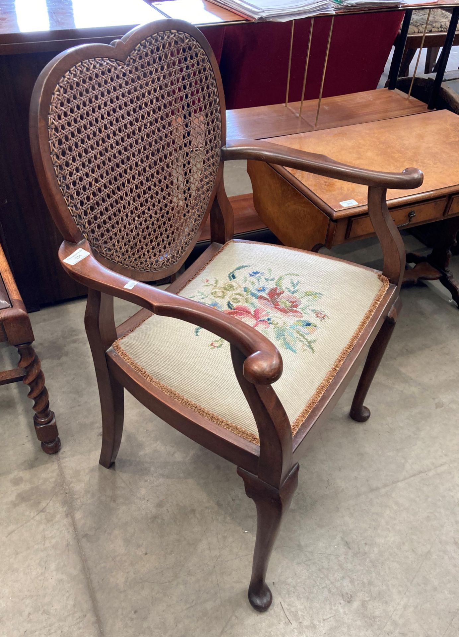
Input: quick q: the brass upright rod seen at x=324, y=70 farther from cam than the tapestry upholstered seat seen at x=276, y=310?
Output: Yes
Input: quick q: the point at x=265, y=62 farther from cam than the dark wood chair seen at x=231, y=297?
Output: Yes
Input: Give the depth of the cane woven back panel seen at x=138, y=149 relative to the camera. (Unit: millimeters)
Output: 1389 millimeters
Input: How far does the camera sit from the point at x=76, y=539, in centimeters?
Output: 153.1 centimeters
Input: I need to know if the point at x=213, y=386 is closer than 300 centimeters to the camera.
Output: Yes
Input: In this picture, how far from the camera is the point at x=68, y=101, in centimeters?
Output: 125.0 centimeters
